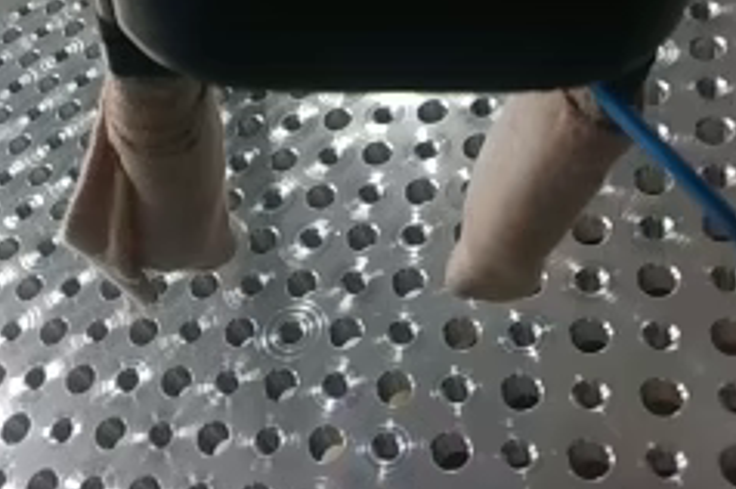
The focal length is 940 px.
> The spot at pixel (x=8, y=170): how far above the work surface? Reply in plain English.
Measured up from the work surface, the spot at pixel (x=8, y=170) is at 0.0 centimeters.
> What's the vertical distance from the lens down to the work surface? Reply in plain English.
The camera is 19.1 centimeters above the work surface.
